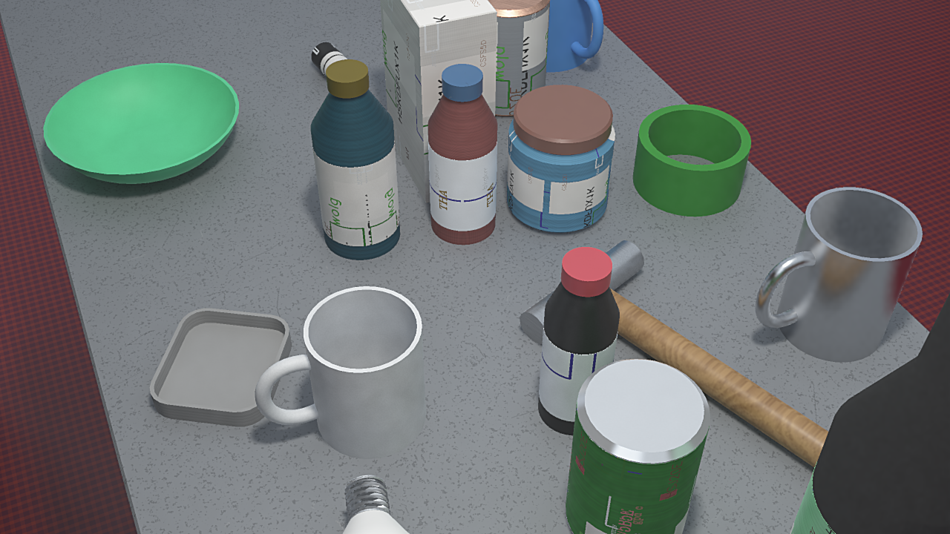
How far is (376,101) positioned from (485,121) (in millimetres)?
81

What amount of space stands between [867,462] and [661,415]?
14.5 centimetres

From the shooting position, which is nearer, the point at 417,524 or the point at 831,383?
the point at 417,524

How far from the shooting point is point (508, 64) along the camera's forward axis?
928 millimetres

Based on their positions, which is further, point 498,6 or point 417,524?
point 498,6

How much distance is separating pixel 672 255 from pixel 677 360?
131 millimetres

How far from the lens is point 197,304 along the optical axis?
31.30 inches

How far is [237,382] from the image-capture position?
2.414 ft

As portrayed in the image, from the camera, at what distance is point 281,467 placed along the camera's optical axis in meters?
0.69

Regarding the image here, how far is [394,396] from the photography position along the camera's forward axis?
65.7 centimetres

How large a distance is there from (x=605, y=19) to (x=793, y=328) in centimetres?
179.8

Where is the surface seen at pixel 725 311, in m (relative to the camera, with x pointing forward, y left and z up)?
(0.791, -0.188, -0.034)

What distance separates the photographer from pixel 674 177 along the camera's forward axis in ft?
2.78

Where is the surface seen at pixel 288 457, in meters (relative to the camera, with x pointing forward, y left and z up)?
(0.693, 0.123, -0.126)

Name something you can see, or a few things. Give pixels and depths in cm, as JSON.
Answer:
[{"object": "bottle", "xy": [462, 159], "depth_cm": 78.4}]

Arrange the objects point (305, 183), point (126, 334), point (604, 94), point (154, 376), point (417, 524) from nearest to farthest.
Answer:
point (417, 524) → point (154, 376) → point (126, 334) → point (305, 183) → point (604, 94)

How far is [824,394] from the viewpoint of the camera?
2.405 ft

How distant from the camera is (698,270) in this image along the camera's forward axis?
0.82 meters
